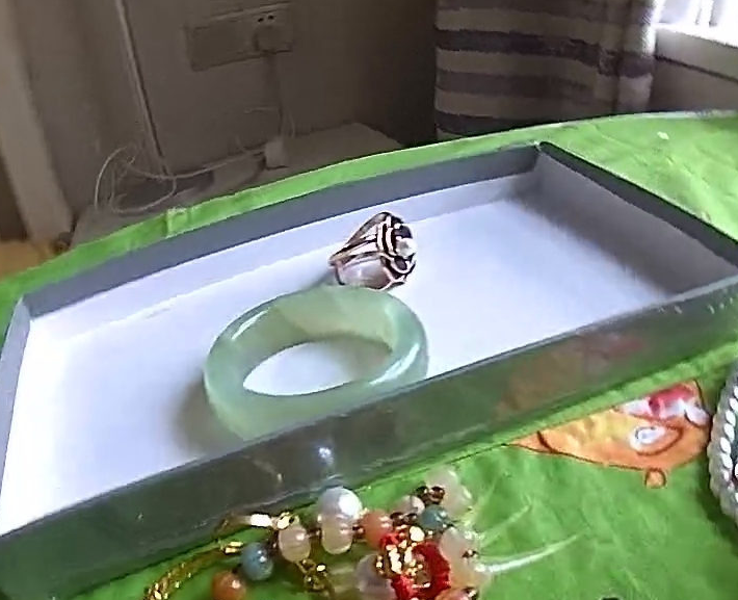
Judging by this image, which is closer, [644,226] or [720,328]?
[720,328]

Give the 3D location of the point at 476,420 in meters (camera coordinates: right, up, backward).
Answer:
(0.032, -0.036, -0.189)

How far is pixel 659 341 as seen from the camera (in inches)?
8.05

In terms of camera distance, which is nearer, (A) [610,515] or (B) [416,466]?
(A) [610,515]

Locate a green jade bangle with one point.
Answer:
(319, 361)

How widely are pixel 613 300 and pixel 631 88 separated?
0.48 metres

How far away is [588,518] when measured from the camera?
0.535 ft

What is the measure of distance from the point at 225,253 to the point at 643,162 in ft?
0.91

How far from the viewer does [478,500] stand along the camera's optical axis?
0.573 ft

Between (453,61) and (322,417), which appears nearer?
(322,417)

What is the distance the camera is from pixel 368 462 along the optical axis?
0.594ft

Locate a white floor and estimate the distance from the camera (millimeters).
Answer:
(530, 272), 281 millimeters

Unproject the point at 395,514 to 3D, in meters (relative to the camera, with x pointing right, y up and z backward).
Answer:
(0.007, -0.057, -0.164)

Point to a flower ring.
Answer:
[374,251]

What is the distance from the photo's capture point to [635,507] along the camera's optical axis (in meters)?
0.16

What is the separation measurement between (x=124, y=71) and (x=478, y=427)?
3.116ft

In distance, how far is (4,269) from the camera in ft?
2.76

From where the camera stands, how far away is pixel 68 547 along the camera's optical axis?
0.504ft

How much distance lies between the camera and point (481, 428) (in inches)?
7.56

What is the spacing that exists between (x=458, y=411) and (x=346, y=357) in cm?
6.6
